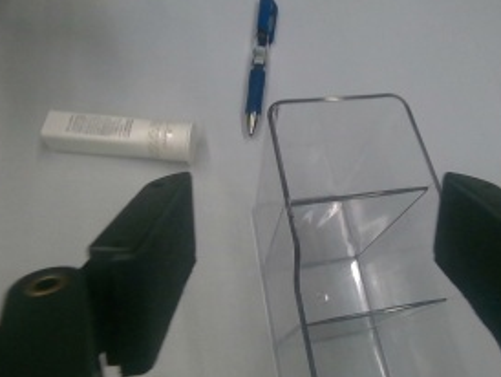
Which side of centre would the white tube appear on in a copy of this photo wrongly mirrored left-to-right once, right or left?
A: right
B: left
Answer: A
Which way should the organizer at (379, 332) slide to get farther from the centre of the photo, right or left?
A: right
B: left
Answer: A
